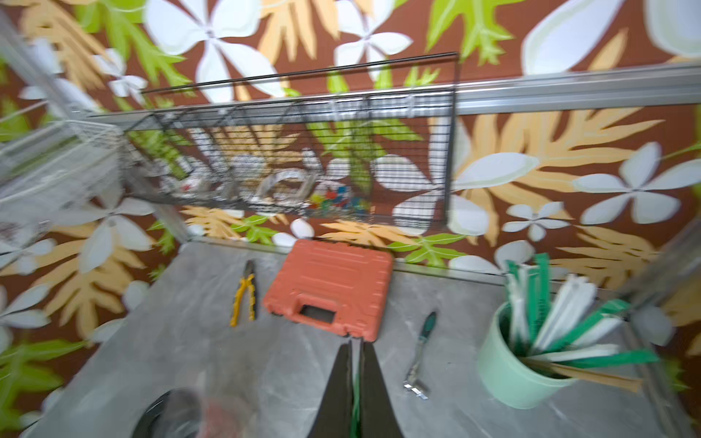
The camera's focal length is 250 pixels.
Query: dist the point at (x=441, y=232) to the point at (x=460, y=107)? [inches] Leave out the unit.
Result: 10.7
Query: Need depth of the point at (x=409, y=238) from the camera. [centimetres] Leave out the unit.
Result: 57.6
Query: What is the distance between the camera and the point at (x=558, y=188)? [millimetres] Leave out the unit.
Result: 395
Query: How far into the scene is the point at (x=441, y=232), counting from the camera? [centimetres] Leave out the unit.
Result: 53.4
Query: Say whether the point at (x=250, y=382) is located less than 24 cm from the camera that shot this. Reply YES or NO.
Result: NO
